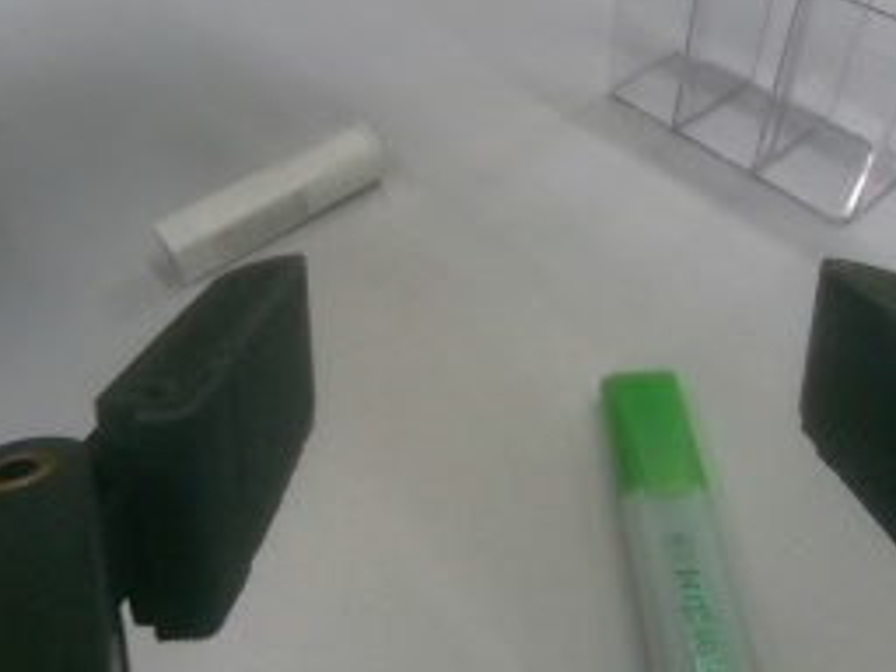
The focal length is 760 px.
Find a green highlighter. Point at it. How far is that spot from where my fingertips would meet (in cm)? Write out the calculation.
Where the fingertips would meet: pixel (548, 311), depth ≈ 11.2 cm
Green highlighter: pixel (670, 523), depth ≈ 19.9 cm
Forward = object depth − fingertip depth = 19.9 − 11.2 = 8.7 cm
Right of the fingertips ≈ 3.9 cm
Down from the fingertips ≈ 6.2 cm
Total distance = √(forward² + right² + down²) = √(8.7² + 3.9² + 6.2²) = 11.4 cm
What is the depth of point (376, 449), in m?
0.23
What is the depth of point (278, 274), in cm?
9.2
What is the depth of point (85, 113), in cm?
35.8
